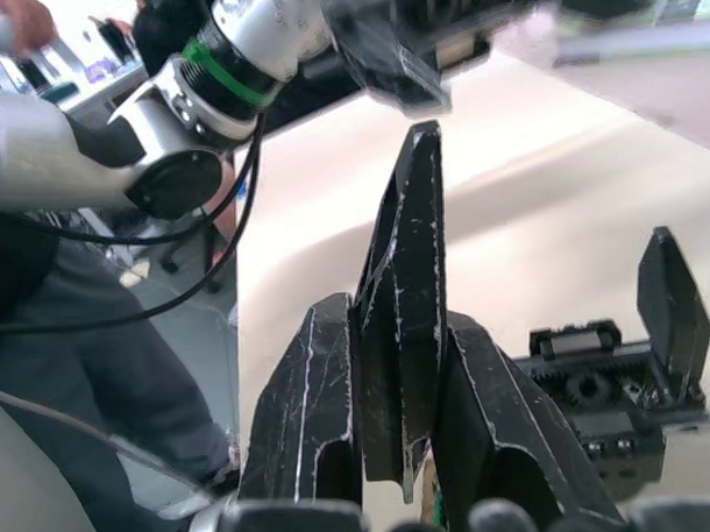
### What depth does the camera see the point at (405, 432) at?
2.9 inches

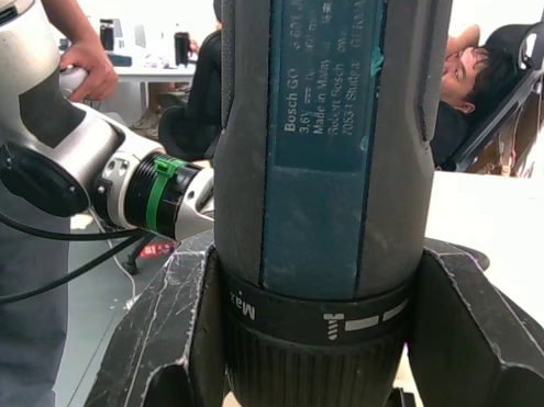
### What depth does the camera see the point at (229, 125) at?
2.7 inches

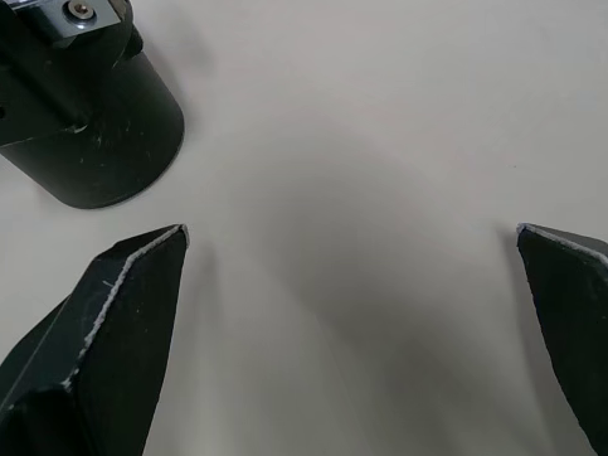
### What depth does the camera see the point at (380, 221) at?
4.5 inches

